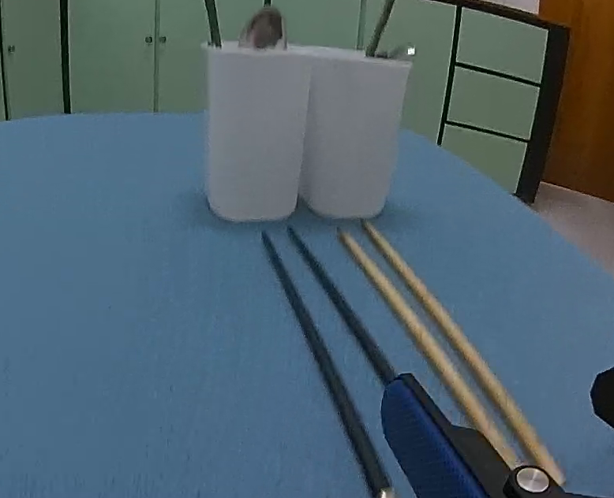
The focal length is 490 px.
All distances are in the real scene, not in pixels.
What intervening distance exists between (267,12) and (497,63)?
5.323ft

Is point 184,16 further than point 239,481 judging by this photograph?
Yes

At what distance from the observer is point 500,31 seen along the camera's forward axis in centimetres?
160.3

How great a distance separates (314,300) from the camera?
10.82 inches

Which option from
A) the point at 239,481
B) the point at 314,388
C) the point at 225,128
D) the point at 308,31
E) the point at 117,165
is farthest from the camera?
the point at 308,31

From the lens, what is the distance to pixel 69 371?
0.192m

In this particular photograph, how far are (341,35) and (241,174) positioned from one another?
5.190ft

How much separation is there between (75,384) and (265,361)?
0.088 metres

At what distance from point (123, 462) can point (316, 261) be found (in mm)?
179

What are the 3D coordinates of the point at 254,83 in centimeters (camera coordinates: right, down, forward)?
(-3.1, -10.6, 29.8)

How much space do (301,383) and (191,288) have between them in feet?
0.291

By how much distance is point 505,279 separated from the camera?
331mm

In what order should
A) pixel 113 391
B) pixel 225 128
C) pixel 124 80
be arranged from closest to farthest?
pixel 113 391, pixel 225 128, pixel 124 80

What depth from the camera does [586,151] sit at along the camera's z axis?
88.91 inches

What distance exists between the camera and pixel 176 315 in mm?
242

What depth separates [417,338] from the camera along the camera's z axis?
255 mm

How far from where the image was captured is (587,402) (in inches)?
9.01

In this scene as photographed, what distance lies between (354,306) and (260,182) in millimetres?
117

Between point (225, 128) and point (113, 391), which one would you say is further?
point (225, 128)

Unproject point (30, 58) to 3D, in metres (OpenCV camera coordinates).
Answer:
(-1.105, -0.806, 1.649)

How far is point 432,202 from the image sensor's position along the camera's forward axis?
1.429 ft

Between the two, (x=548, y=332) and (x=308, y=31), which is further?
(x=308, y=31)

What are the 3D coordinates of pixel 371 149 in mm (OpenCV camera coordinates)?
(49, -72, 352)
